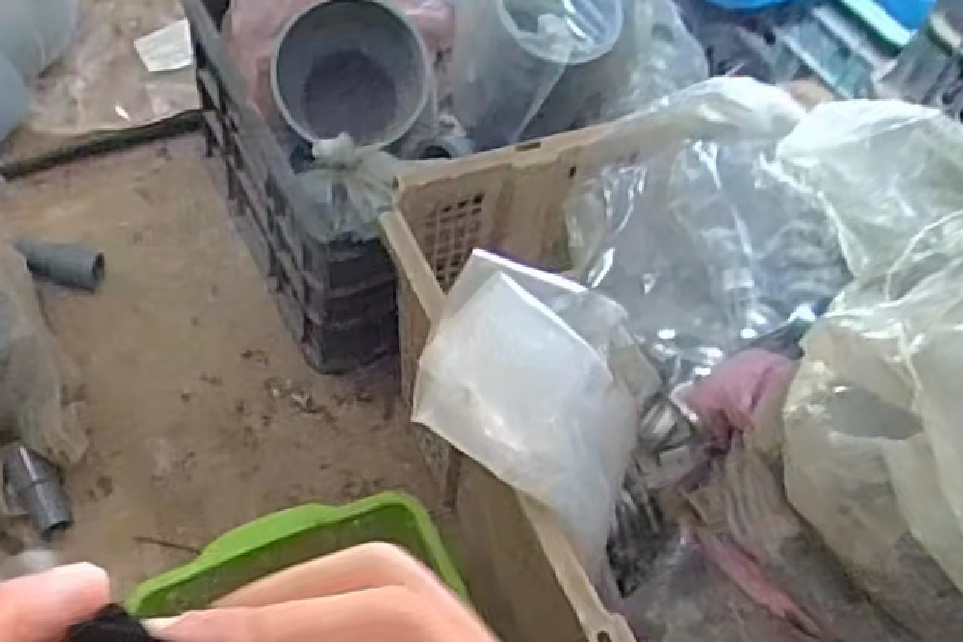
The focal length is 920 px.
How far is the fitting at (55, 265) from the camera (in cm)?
80.2
